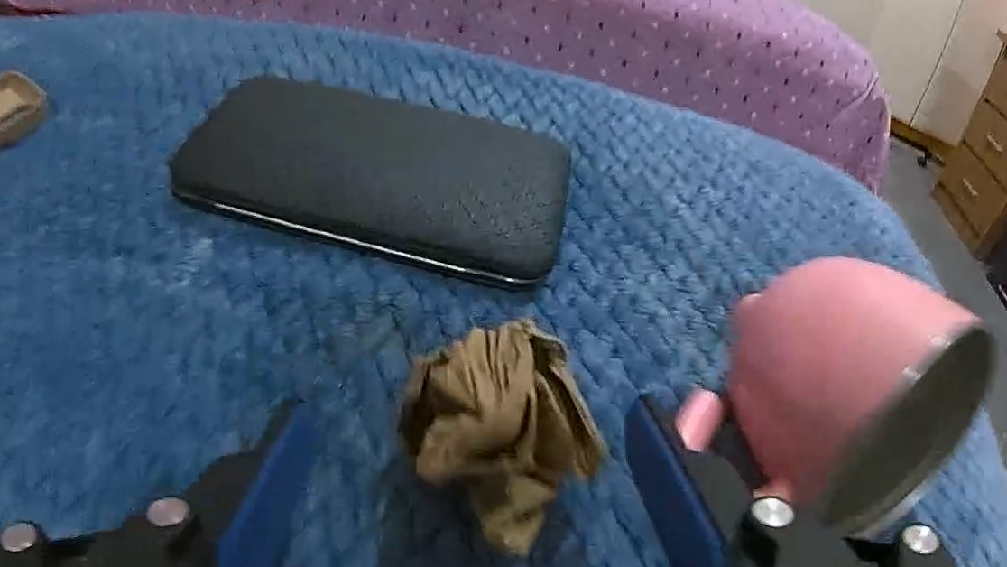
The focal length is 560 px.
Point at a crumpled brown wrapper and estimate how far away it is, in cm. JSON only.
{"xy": [497, 430], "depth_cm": 11.3}
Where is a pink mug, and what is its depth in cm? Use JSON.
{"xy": [840, 385], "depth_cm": 11.0}
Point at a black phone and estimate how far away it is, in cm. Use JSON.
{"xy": [376, 181], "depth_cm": 20.3}
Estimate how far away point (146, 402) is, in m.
0.14
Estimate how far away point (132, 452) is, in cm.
12.6
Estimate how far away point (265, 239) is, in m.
0.19
